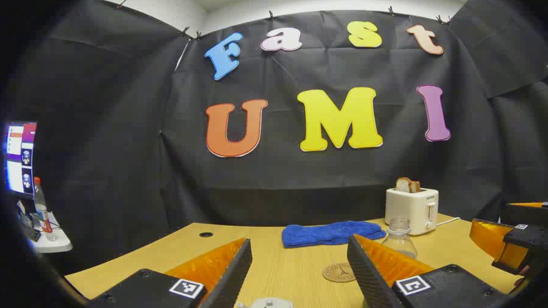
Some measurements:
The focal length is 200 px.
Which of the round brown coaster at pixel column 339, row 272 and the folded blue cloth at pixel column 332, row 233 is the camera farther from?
My answer is the folded blue cloth.
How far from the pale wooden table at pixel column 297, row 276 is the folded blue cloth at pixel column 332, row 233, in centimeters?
About 24.0 centimeters.
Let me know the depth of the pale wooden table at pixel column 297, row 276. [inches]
Close to 13.1 inches.
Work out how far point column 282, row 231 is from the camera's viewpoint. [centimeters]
Somewhere near 61.1 centimeters.
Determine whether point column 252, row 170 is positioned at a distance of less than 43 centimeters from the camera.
no
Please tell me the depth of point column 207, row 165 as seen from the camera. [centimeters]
Approximately 82.6 centimeters.
